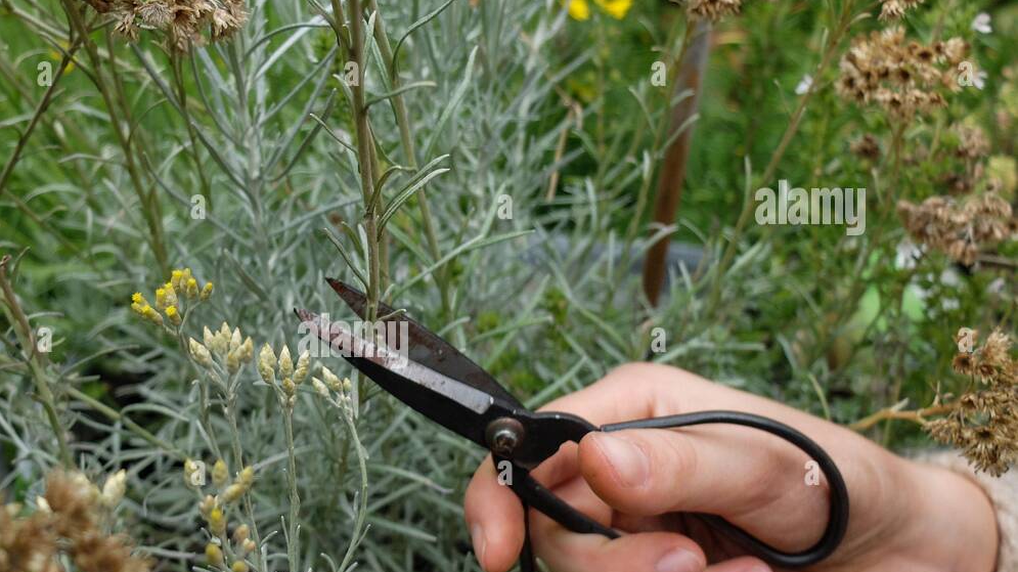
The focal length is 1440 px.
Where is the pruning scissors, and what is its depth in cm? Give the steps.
Pixel: (537, 433)
Opposite edges: (298, 313), (836, 544)
Size in pixels = √((836 - 298)² + (544 - 313)²) = 585 px
Physical size ≈ 17.3 cm
Distance = focal length × physical size / size in pixels = 1440 × 17.3 / 585 = 42.6 cm
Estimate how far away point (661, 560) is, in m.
0.451
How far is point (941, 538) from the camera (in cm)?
50.0
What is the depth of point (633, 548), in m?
0.452
